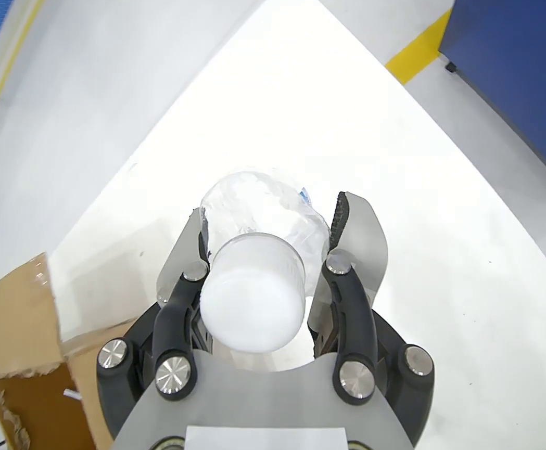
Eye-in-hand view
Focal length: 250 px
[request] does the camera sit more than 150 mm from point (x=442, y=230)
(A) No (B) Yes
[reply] (B)
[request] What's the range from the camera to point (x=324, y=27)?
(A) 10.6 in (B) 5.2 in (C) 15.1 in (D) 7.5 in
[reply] (A)
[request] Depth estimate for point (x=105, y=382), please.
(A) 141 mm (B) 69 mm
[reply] (B)
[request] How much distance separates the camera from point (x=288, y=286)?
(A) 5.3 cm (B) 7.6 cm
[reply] (B)
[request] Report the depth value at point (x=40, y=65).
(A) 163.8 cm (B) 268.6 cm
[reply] (A)
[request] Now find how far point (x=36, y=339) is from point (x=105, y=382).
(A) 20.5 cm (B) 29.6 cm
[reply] (B)
